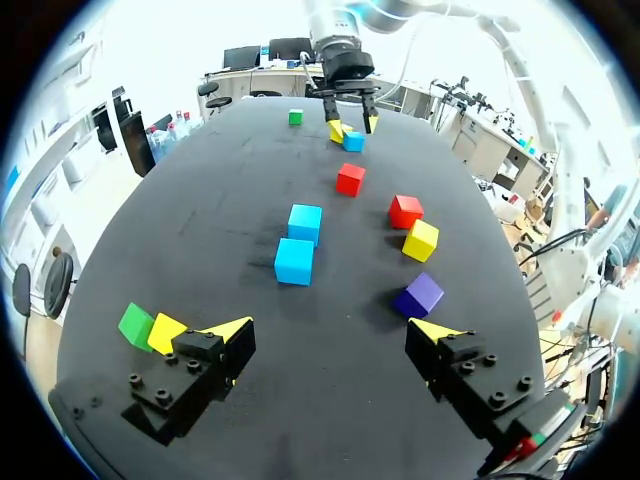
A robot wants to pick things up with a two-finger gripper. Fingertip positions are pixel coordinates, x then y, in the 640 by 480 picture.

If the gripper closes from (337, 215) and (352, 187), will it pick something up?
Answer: No

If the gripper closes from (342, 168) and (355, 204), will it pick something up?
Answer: Yes

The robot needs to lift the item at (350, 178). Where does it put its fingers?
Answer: [[332, 179], [367, 190]]

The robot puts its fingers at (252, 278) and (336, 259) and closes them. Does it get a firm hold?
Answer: Yes

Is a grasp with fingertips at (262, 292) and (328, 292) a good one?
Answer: No

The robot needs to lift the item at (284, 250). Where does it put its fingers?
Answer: [[267, 265], [322, 270]]

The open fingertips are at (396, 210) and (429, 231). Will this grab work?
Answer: No

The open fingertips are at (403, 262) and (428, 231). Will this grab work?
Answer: Yes

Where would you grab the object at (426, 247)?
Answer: [[396, 235], [436, 254]]

